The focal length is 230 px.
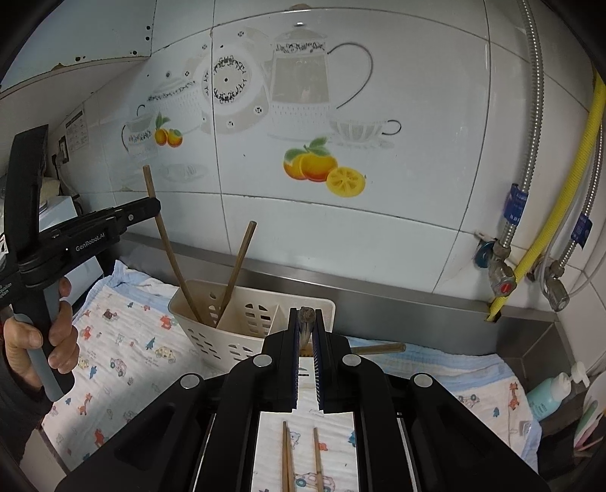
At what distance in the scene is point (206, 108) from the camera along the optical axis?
24.2 cm

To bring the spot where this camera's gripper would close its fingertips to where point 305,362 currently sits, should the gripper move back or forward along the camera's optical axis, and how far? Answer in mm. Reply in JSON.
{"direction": "forward", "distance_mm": 120}

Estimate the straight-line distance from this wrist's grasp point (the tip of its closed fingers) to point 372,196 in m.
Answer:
0.190

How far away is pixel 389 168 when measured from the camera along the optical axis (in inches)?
9.25

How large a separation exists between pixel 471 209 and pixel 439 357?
26.1cm

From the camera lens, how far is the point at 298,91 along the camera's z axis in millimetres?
210

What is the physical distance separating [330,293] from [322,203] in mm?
131

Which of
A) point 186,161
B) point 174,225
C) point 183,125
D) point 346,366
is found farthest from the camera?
point 174,225

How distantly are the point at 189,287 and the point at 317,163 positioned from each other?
22.9 centimetres

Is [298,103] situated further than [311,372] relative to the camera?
No

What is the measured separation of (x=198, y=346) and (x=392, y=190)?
1.070 feet

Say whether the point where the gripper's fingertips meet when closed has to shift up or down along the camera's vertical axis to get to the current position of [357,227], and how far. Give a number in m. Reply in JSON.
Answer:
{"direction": "up", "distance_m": 0.075}

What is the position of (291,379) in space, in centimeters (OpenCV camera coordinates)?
(-0.4, 4.1, 7.1)

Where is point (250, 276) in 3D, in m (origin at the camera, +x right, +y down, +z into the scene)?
(-0.083, 0.029, 0.363)

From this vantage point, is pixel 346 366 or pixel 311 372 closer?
pixel 346 366

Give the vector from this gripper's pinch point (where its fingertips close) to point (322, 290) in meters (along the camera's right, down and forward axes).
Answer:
(0.028, 0.012, 0.207)

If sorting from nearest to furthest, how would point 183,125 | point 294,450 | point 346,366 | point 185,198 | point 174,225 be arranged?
point 346,366
point 294,450
point 183,125
point 185,198
point 174,225

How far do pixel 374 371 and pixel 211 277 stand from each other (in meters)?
0.369

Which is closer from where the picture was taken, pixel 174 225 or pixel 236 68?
pixel 236 68

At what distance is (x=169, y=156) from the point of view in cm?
30.0

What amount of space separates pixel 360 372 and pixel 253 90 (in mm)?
289

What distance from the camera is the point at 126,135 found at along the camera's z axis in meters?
0.292

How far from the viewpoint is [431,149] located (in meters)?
0.206

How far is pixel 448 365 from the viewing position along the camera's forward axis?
0.318 meters

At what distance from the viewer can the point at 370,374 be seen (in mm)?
68

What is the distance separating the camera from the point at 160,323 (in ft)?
1.260

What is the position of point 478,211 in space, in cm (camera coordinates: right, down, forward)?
(21.8, -5.7, 22.4)
